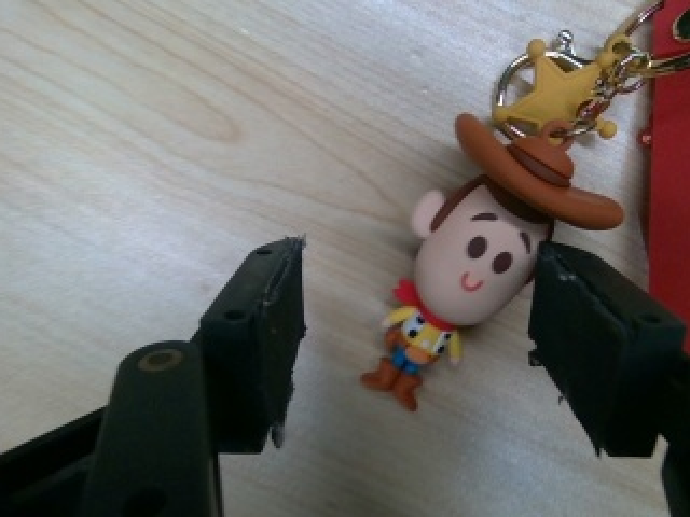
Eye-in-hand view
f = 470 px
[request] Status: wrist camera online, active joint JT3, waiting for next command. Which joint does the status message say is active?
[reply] JT3
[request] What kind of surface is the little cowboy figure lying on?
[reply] A light wood-grain surface
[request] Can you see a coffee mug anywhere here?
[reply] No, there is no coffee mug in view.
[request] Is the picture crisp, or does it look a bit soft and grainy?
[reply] It looks a bit soft and grainy.
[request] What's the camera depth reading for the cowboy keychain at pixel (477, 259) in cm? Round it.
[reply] Somewhere near 9 cm.
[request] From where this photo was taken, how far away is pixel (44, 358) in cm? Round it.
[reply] It's about 13 cm away.
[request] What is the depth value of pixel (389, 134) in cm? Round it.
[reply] I'd say 12 cm.
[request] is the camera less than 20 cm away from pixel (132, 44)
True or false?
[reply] True.
